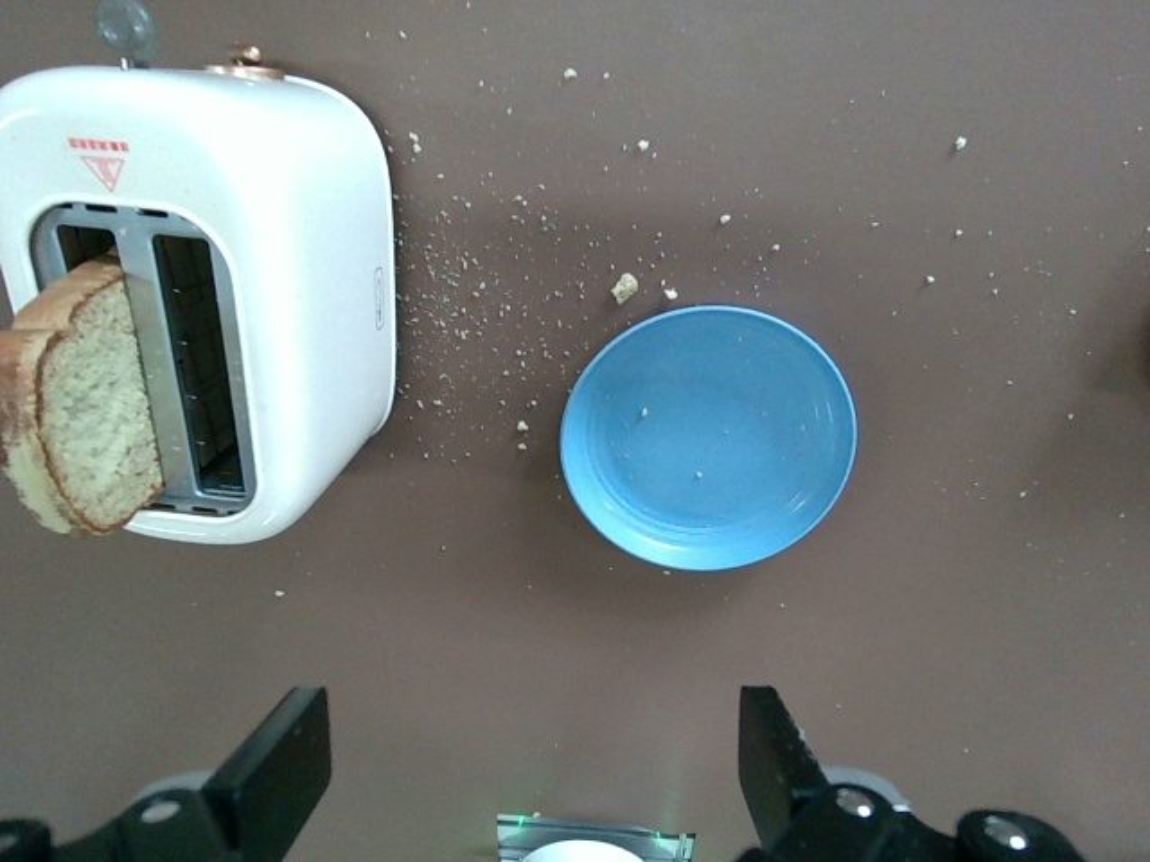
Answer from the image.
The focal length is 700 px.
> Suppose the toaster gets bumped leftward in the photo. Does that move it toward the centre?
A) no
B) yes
A) no
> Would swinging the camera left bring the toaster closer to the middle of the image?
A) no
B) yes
B) yes
